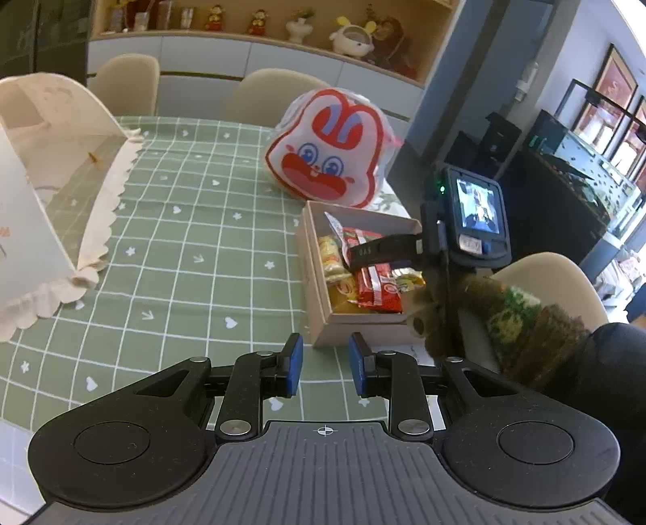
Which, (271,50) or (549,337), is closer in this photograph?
(549,337)

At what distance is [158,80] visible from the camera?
0.821 meters

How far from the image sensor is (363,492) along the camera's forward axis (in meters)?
0.042

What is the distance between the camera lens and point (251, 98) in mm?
938

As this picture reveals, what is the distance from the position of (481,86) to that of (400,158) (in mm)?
1218

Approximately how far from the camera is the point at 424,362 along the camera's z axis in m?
0.379

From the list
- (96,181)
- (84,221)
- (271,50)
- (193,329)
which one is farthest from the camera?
(271,50)

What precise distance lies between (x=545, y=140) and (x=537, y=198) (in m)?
0.471

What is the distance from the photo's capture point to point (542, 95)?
1.530 meters

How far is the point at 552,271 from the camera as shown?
0.590 metres

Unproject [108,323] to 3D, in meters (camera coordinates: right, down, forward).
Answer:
(-0.250, 0.066, 0.279)

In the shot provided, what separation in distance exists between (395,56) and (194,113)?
1.084 meters

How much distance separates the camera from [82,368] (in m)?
0.232

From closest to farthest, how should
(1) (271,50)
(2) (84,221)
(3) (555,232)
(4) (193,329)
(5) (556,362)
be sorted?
(5) (556,362) → (4) (193,329) → (2) (84,221) → (1) (271,50) → (3) (555,232)

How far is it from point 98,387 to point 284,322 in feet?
0.771

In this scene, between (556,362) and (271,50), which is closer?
(556,362)

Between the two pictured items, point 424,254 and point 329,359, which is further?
point 329,359

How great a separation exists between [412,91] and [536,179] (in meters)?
1.191

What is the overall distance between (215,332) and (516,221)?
2275mm

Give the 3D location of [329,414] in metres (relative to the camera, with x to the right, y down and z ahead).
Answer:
(0.006, 0.159, 0.297)

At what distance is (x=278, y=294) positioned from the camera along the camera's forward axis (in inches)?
15.36

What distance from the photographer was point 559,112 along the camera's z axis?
158.9 centimetres

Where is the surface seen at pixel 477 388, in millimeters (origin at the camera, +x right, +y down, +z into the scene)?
(48, 38, 80)
